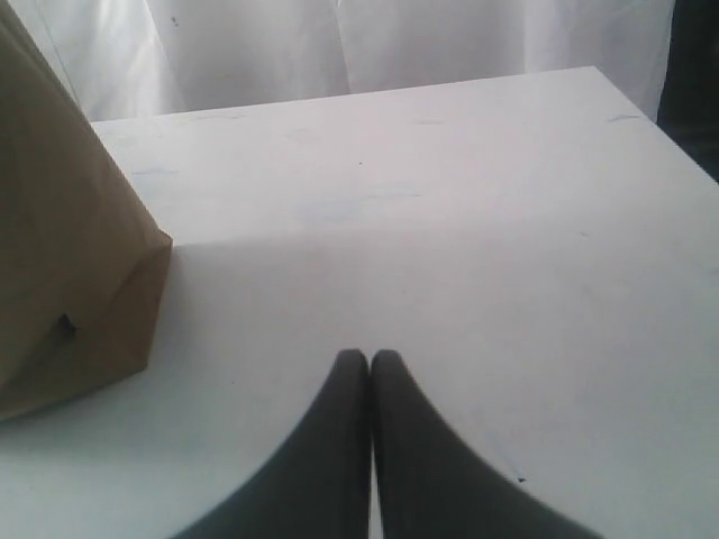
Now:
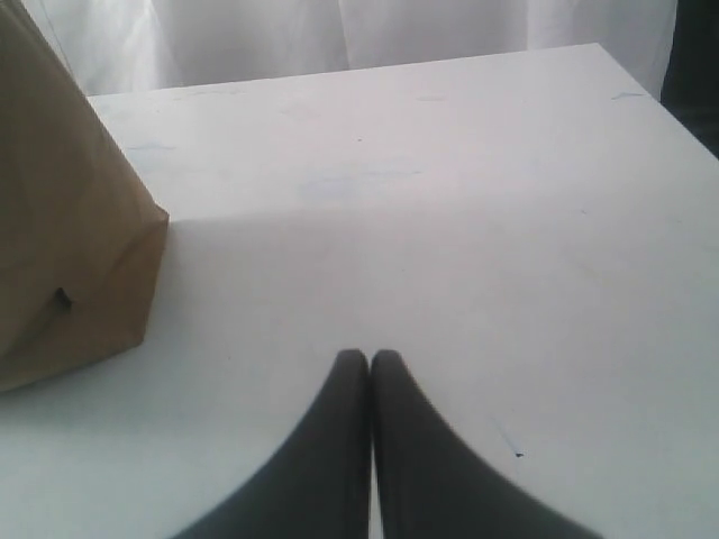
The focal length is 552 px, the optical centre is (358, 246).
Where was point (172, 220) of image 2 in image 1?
[175, 245]
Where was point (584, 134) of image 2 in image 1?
[583, 155]
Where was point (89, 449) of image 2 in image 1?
[92, 476]
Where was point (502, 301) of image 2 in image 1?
[503, 323]
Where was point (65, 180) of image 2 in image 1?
[71, 208]
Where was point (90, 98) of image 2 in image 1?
[93, 123]
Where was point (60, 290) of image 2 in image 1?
[63, 316]
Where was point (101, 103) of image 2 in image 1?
[105, 129]
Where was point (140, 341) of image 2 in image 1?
[144, 366]
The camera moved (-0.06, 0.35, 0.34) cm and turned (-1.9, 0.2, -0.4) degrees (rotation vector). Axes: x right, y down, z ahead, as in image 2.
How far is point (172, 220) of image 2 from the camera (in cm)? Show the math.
In image 1: (175, 245)
Lens distortion: small
Without the rotation = (175, 245) rotated by (1.9, -0.2, 0.4) degrees = (173, 225)
Shift in y = 225 - 220 = 5 px, too small to triangulate
Depth by eye: about 44.8 cm
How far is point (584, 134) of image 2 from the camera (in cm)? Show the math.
In image 1: (583, 155)
Lens distortion: small
Without the rotation = (583, 155) rotated by (1.9, -0.2, 0.4) degrees = (583, 138)
Shift in y = 138 - 134 = 4 px, too small to triangulate
Depth by eye: about 51.2 cm
